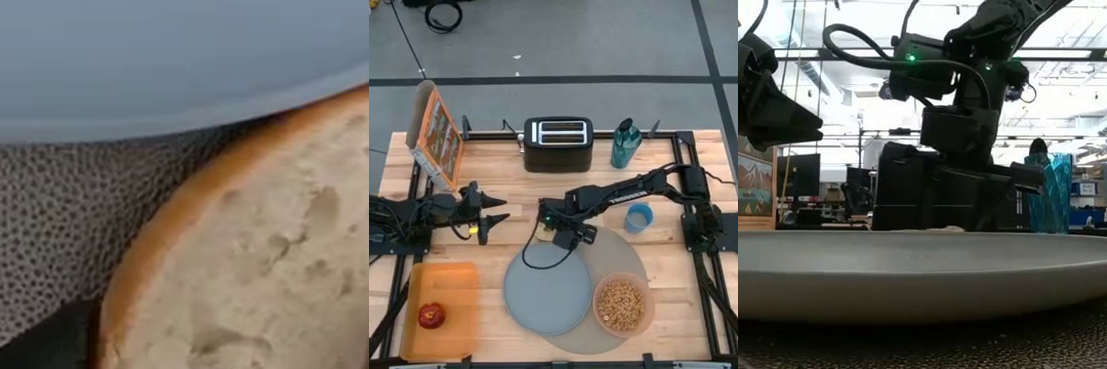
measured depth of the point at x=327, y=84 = 10.0 cm
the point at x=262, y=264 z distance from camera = 9.8 cm
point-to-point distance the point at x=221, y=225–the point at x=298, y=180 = 1.4 cm
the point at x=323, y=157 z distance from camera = 9.7 cm
